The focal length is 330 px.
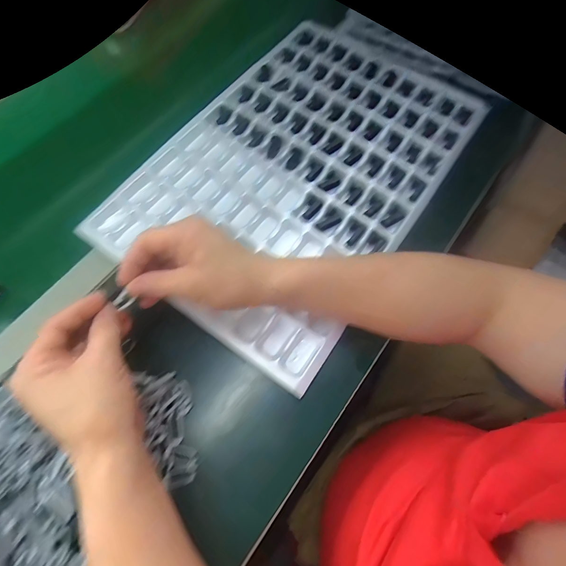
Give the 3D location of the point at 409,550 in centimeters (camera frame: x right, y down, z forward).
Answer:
(10.2, 21.7, 26.8)

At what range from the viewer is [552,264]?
3.213 ft

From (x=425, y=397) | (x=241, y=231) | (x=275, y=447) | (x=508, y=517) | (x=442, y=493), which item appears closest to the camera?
(x=508, y=517)

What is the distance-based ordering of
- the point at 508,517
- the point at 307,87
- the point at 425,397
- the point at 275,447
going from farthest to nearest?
the point at 425,397 → the point at 307,87 → the point at 275,447 → the point at 508,517

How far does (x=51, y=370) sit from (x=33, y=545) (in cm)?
17.7

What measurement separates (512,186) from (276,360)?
24.33 inches

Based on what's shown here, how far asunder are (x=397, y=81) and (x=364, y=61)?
6.2 centimetres

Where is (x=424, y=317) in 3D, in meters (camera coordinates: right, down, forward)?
(0.139, 0.035, 0.326)

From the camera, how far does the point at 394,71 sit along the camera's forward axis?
46.5cm

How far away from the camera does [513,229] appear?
94.5cm

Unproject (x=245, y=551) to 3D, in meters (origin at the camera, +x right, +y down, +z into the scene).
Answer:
(-0.034, 0.238, 0.294)

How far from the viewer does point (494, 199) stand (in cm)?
71.3

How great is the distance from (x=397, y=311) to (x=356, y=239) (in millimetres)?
113

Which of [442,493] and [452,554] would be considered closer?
[452,554]

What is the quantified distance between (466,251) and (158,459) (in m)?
1.075

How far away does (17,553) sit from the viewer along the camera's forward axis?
0.284m

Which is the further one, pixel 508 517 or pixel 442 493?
pixel 442 493

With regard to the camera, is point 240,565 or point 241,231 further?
point 241,231

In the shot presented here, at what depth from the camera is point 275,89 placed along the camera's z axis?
477 mm

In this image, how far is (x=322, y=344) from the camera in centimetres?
34.0

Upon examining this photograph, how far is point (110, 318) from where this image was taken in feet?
0.947

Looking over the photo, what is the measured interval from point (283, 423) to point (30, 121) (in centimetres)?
52.4

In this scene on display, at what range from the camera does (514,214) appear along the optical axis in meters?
0.848
